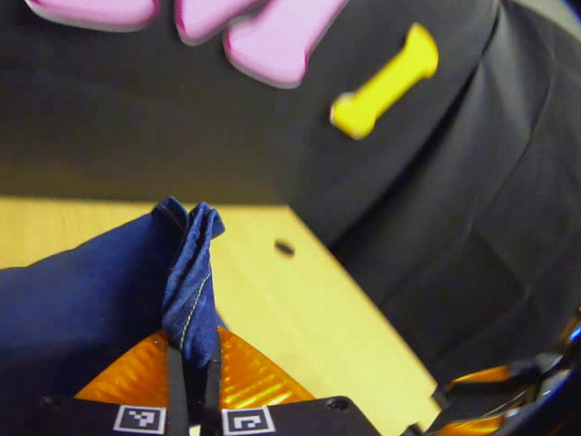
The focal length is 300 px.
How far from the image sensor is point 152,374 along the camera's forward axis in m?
0.081

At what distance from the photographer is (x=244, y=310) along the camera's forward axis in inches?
16.33

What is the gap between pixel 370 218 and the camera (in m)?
0.890

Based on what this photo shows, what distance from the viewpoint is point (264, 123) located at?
1.364ft

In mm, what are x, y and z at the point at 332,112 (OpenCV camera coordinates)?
(83, -201, 478)

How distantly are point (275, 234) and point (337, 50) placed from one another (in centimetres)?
42.2

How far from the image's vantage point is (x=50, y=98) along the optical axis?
19.4 cm

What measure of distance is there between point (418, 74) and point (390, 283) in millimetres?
652

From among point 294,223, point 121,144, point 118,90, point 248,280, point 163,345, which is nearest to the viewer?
point 163,345

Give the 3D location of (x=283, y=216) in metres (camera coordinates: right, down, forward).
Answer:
(-0.016, -0.005, 0.704)

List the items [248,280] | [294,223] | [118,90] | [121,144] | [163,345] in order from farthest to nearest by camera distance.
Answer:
[294,223] → [248,280] → [121,144] → [118,90] → [163,345]

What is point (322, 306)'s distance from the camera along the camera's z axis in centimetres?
53.0

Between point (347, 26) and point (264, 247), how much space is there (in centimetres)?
45.8

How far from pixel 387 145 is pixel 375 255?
37.0 centimetres

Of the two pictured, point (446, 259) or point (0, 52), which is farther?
point (446, 259)

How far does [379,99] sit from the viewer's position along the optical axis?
511mm

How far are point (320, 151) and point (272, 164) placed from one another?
10.8 cm

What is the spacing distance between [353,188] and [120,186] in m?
0.595

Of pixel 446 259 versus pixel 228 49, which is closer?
pixel 228 49

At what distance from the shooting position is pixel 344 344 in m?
0.483

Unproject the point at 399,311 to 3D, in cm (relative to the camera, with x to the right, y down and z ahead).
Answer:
(36.6, 32.8, 84.9)

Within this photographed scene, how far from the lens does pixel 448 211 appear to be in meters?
0.766

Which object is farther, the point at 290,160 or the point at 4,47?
the point at 290,160
